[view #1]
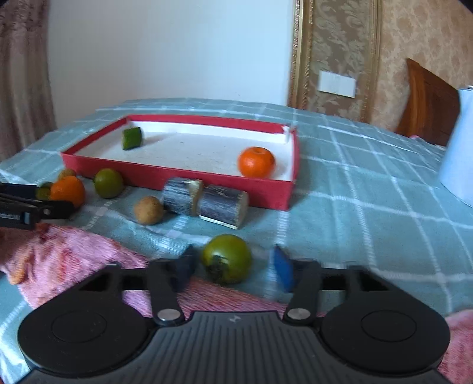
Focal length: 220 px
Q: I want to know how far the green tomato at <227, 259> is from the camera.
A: roughly 13.4 cm
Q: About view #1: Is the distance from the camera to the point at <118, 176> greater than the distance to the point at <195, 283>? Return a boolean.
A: true
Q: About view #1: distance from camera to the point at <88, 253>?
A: roughly 13.4 cm
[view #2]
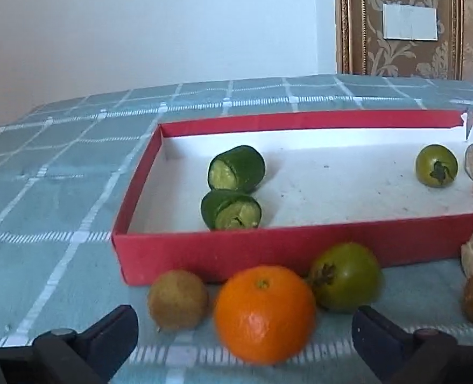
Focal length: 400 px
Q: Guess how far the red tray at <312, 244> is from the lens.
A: roughly 19.0 cm
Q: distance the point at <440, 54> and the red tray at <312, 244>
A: roughly 96.9 cm
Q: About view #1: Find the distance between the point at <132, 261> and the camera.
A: roughly 12.5 cm
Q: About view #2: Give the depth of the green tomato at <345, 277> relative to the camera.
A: roughly 16.9 cm
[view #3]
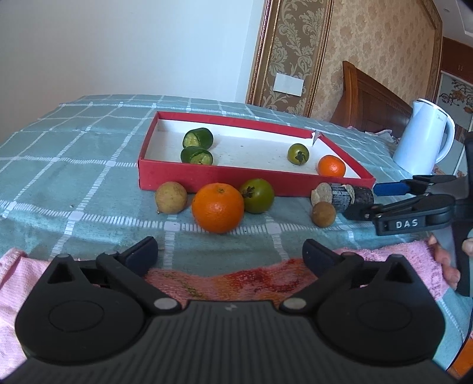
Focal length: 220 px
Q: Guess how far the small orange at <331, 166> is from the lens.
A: roughly 29.1 cm
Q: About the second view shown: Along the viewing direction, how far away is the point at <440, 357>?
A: roughly 7.8 cm
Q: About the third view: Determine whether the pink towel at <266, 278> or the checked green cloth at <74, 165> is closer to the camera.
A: the pink towel
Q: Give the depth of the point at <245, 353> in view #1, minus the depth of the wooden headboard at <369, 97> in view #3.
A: -111.6 cm
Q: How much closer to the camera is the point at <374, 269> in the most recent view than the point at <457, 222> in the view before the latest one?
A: 11.0 cm
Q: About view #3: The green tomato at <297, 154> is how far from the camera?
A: roughly 31.4 cm
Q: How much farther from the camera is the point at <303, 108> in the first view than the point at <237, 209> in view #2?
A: 59.7 cm
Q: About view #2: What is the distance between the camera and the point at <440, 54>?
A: roughly 91.9 cm
